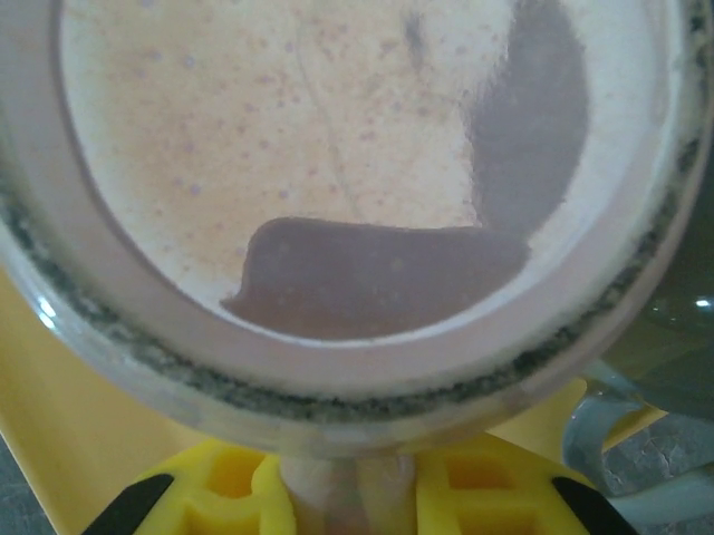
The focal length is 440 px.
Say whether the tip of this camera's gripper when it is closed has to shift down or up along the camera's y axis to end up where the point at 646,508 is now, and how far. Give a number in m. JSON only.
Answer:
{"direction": "down", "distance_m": 0.024}

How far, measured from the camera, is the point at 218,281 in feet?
0.161

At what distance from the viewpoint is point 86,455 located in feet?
0.493

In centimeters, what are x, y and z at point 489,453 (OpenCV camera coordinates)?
(2.1, 3.1, 7.0)

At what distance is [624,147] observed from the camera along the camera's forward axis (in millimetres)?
50

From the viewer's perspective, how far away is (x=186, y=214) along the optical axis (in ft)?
0.161

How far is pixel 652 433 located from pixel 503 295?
0.161 metres

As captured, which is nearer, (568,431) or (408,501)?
(408,501)

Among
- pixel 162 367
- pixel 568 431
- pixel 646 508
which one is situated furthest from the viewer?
pixel 568 431

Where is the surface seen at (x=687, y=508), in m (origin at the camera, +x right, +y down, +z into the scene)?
(0.074, 0.056, 0.098)

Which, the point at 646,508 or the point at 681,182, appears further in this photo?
the point at 646,508

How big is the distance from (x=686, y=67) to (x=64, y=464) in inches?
7.64

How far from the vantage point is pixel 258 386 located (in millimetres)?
45

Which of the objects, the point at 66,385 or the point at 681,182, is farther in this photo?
the point at 66,385

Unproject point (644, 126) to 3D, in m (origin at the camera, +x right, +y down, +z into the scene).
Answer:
(0.033, -0.016, 0.050)

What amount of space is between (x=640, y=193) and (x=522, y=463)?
1.70 inches

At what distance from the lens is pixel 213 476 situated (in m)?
0.066

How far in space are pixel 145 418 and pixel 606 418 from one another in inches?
6.17

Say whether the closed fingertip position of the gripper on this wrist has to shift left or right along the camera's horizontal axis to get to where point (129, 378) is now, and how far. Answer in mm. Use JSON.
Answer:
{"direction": "left", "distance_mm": 24}

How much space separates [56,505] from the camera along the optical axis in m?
0.143

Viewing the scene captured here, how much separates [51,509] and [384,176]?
16.6cm

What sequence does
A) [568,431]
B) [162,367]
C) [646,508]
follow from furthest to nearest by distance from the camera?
1. [568,431]
2. [646,508]
3. [162,367]

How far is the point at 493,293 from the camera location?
0.049 meters

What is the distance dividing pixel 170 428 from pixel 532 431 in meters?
0.129

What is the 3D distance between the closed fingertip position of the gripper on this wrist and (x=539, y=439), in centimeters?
9.4

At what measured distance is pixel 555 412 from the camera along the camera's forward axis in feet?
0.514

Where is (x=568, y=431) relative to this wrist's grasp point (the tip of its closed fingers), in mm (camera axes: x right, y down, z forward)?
(69, 22, 53)
